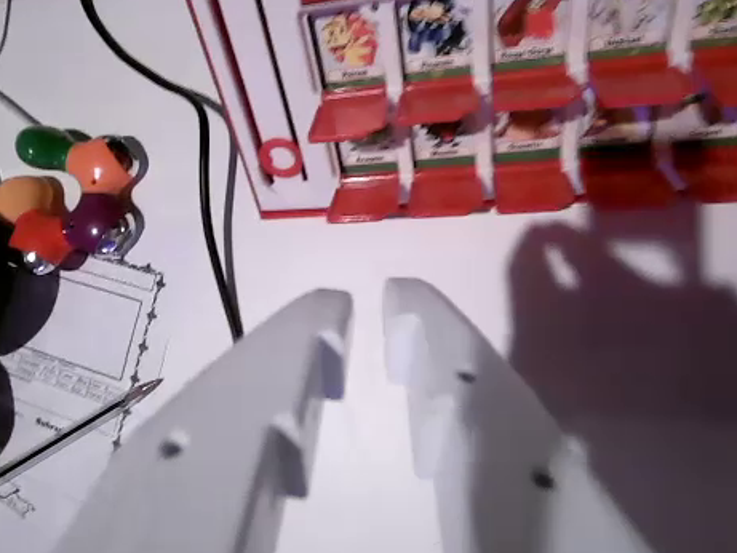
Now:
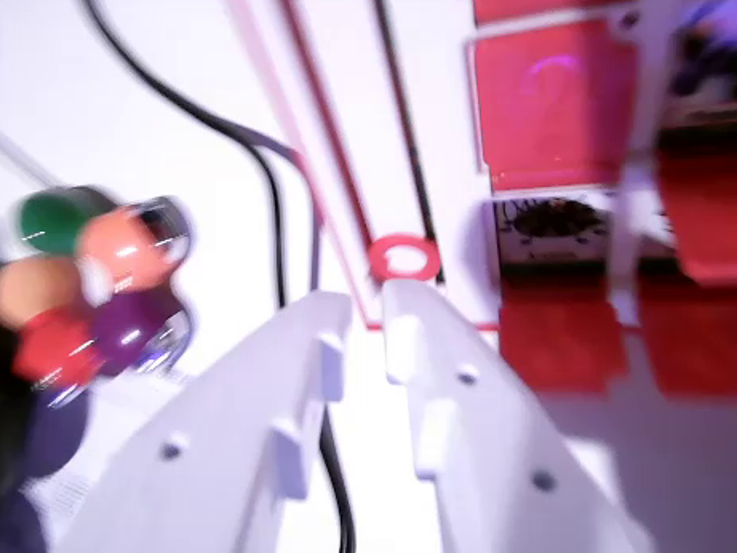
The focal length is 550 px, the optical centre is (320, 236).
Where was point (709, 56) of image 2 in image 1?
[420, 31]
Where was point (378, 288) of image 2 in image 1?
[266, 184]
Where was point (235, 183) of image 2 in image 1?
[178, 123]
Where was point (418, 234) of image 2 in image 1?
[287, 138]
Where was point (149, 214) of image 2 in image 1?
[116, 143]
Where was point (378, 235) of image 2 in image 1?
[264, 140]
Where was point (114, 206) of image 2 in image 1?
[89, 138]
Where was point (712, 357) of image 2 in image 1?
[439, 203]
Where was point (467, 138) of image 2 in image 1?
[307, 70]
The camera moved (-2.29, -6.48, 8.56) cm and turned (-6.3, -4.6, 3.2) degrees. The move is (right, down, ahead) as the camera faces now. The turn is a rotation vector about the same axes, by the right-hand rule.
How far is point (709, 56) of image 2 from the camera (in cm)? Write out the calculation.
Match in image 1: (420, 31)
Lens distortion: small
Without the rotation = (420, 31) rotated by (6.3, 4.6, -3.2) degrees = (458, -53)
Disparity in x = 458 − 709 = -251 px
Pixels from centre = 458 − 320 = 138 px
Depth = (focal length × move right − pixels from centre × move ahead) ÷ disparity = (550 × (-2.29) − 138 × 8.56) ÷ (-251) = (-1259.5 − 1181.28) ÷ (-251) = -2440.78 ÷ (-251) = 9.7 cm
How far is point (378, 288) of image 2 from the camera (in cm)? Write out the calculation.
Match in image 1: (266, 184)
Lens distortion: small
Without the rotation = (266, 184) rotated by (6.3, 4.6, -3.2) degrees = (305, 124)
Disparity in y = 124 − 288 = -164 px
Pixels from centre = 124 − 236 = -112 px
Depth = (focal length × move down − pixels from centre × move ahead) ÷ disparity = (550 × (-6.48) − (-112) × 8.56) ÷ (-164) = (-3564 − (-958.72)) ÷ (-164) = -2605.28 ÷ (-164) = 15.9 cm
